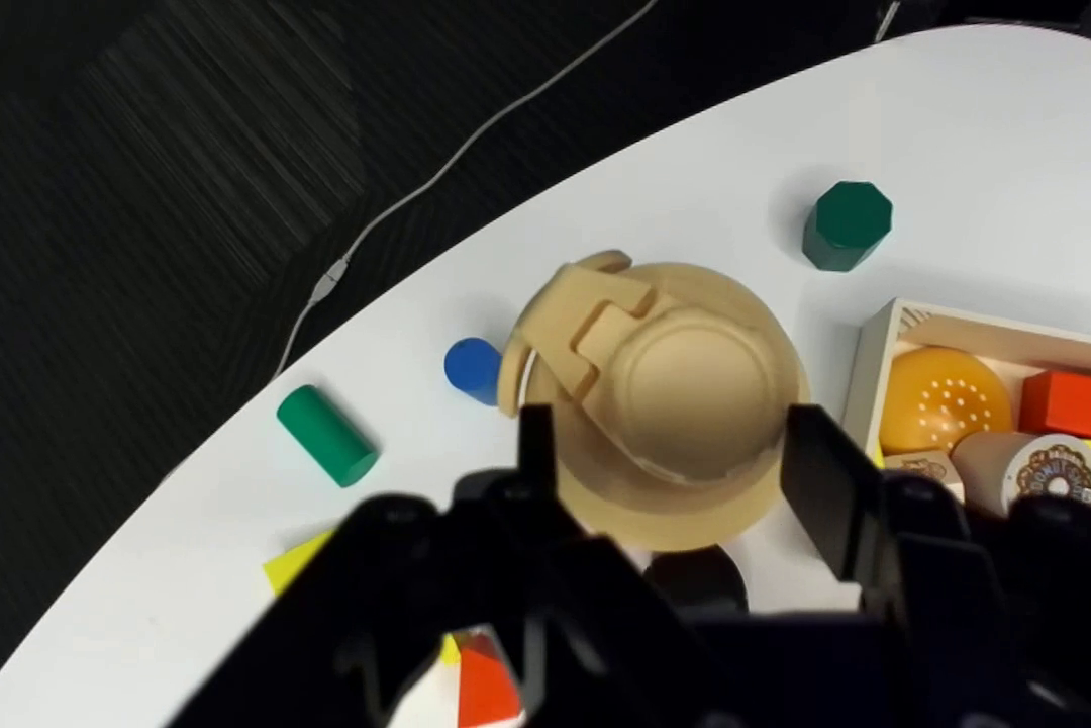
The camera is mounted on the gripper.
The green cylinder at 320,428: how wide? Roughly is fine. 3 cm
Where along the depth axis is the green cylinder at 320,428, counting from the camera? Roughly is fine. 41 cm
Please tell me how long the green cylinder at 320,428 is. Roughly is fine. 6 cm
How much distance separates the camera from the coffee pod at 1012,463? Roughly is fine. 33 cm
